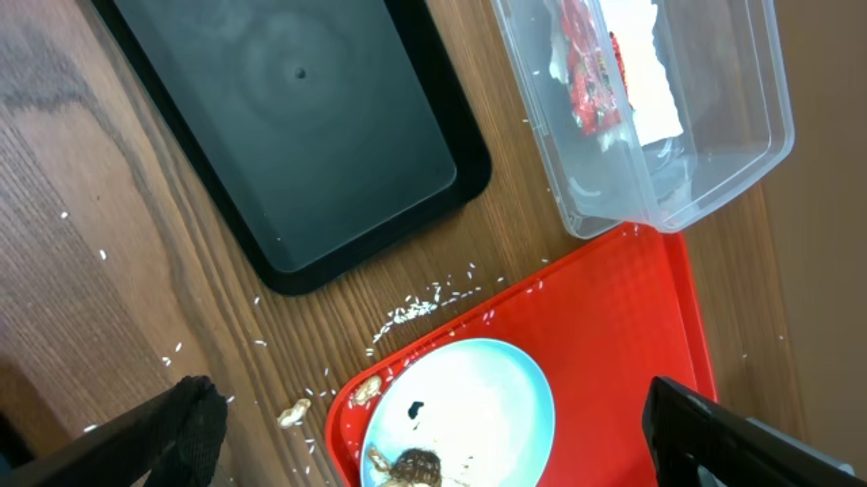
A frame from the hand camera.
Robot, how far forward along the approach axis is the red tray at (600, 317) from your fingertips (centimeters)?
29.9 cm.
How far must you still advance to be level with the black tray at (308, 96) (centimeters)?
26.0 cm.
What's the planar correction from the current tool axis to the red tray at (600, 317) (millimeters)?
170 mm to the right, then 192 mm down.
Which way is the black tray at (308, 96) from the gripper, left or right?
Left.
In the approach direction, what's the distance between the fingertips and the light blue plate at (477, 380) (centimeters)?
22.3 cm.
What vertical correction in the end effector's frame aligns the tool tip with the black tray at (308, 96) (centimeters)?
2.9 cm up.
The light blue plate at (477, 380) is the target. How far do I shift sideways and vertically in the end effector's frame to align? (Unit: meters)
0.039 m to the right, then 0.205 m down.
